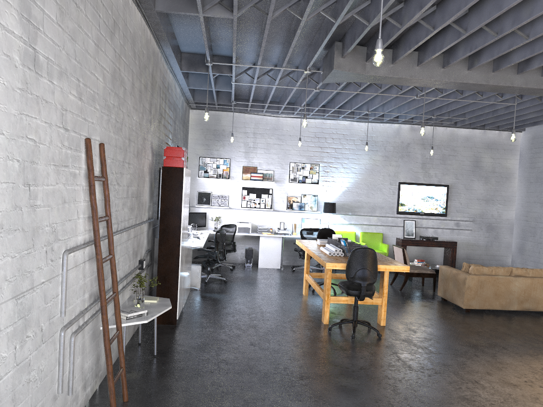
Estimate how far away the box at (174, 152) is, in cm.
612.5
